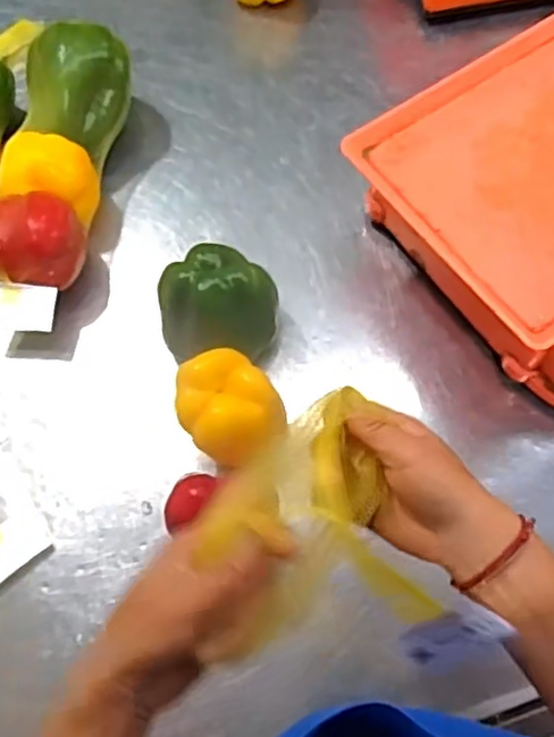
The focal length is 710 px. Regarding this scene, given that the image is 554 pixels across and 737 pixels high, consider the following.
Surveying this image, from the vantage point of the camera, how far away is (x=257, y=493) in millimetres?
376

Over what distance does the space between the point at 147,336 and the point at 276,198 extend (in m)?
0.188

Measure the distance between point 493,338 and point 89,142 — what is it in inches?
16.23

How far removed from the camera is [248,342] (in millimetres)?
588

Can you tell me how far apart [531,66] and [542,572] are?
43.7 cm

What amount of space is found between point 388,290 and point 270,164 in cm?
18.4

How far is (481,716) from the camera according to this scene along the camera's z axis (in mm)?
524

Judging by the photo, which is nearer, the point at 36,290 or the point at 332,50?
the point at 36,290

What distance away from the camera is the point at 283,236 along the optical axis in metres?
0.679

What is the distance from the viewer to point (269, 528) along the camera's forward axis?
361mm

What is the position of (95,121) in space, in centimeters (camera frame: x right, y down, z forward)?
(-16.7, -23.0, 66.6)

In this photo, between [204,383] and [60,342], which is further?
[60,342]

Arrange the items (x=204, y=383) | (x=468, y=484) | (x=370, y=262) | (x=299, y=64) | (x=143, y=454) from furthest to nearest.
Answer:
(x=299, y=64)
(x=370, y=262)
(x=143, y=454)
(x=204, y=383)
(x=468, y=484)

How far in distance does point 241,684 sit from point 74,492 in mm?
199

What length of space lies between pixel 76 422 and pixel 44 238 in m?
0.156

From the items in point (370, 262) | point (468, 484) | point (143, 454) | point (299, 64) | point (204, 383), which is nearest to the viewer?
point (468, 484)

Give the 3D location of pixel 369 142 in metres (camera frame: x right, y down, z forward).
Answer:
(0.076, -0.187, 0.571)

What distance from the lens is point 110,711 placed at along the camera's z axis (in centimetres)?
35.3

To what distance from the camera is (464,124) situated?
1.913 feet

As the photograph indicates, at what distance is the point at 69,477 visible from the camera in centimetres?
60.1

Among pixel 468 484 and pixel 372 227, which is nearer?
pixel 468 484

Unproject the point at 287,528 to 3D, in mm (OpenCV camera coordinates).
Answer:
(6, 80, 360)

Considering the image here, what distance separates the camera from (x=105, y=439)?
614 millimetres
